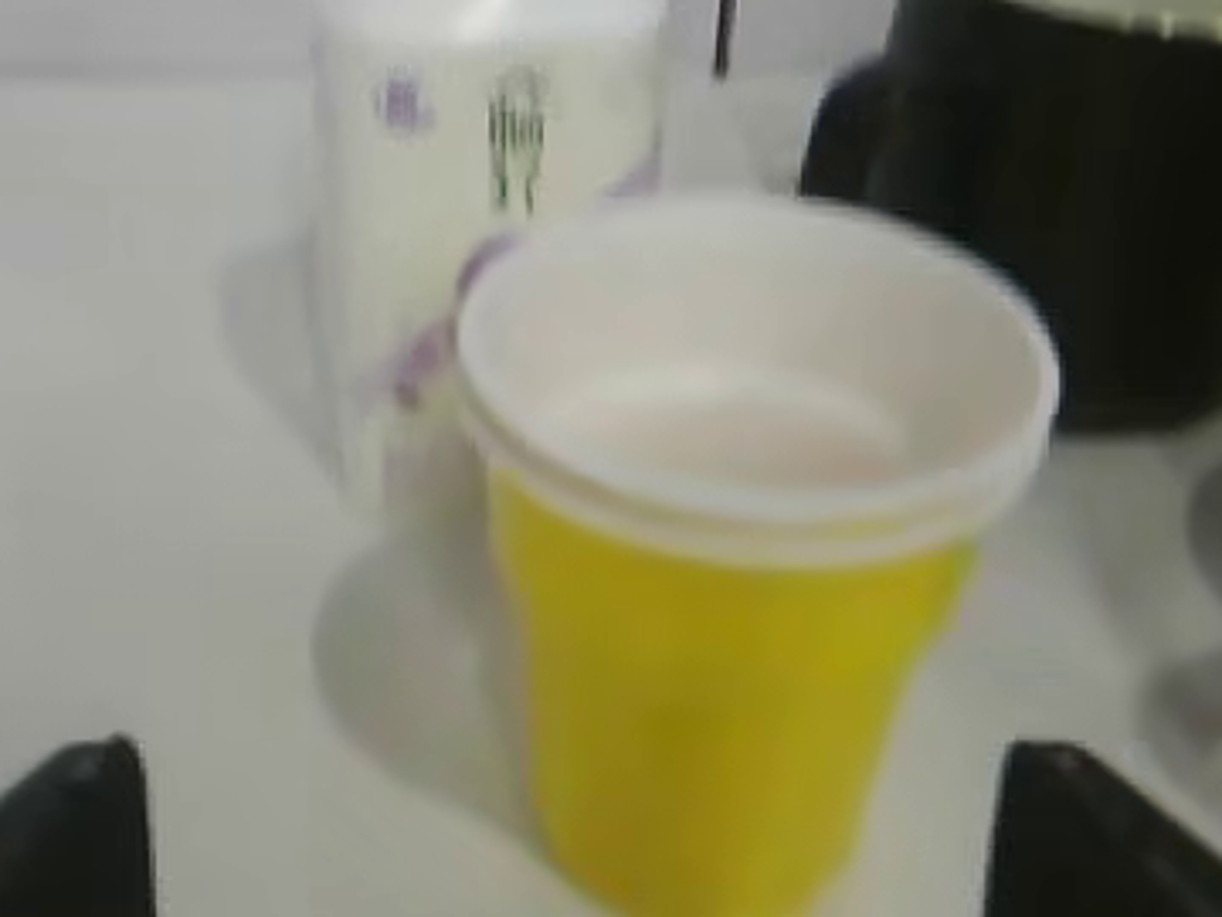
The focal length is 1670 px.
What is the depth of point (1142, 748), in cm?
26.3
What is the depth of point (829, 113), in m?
0.300
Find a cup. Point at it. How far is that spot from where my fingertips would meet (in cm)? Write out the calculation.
Where the fingertips would meet: at (564, 906), depth ≈ 12.0 cm
Cup: at (755, 416), depth ≈ 23.2 cm
Ahead = object depth − fingertip depth = 23.2 − 12.0 = 11.2 cm
Right of the fingertips ≈ 2.9 cm
Down from the fingertips ≈ -3.5 cm
Total distance = √(ahead² + right² + down²) = √(11.2² + 2.9² + (-3.5)²) = 12.1 cm
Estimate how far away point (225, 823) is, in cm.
24.5
